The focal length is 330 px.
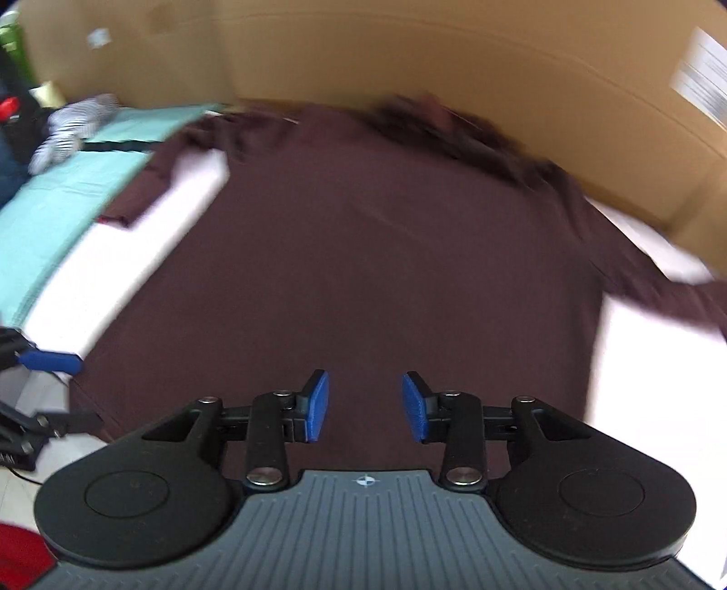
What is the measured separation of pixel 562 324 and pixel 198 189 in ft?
1.392

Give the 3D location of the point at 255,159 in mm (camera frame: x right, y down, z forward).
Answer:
(-130, -168, 357)

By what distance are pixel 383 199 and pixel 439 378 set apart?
7.60 inches

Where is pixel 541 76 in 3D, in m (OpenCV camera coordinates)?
(0.177, -0.227, 0.247)

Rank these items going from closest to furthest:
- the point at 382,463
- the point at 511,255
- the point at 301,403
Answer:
the point at 301,403 < the point at 382,463 < the point at 511,255

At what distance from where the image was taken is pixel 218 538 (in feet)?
0.127

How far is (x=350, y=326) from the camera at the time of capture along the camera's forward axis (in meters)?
0.260

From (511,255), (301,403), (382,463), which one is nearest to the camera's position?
(301,403)

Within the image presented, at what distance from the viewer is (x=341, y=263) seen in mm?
292

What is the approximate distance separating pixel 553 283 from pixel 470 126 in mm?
191

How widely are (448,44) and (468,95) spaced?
6.2cm

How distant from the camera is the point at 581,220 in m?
0.318

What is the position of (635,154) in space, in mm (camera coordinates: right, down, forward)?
(329, -181, 280)

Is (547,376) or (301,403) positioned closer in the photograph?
(301,403)

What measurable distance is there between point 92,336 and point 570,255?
493 millimetres

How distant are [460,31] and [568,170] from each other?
0.214 metres

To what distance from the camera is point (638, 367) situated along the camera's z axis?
0.232m

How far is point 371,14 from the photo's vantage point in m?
0.229

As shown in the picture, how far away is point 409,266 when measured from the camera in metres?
0.290

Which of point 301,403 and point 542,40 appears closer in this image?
point 301,403

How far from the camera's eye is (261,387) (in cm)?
23.3

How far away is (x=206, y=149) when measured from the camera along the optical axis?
0.396 metres
